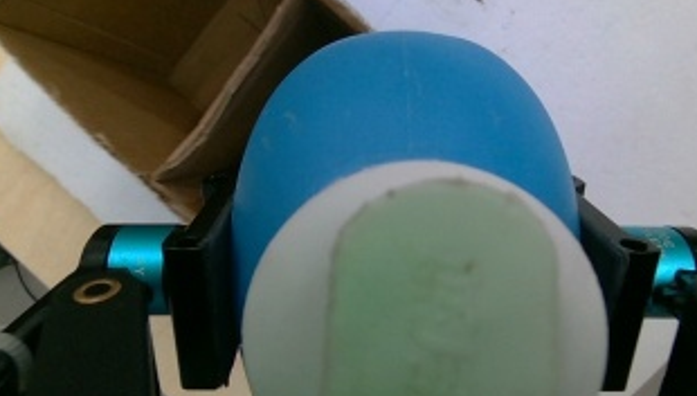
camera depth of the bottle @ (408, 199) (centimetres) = 5.9
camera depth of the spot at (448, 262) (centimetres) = 5.9
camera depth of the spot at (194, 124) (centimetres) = 30.2
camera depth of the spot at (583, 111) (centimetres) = 32.1
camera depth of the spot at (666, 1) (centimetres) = 30.9
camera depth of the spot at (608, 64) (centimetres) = 31.6
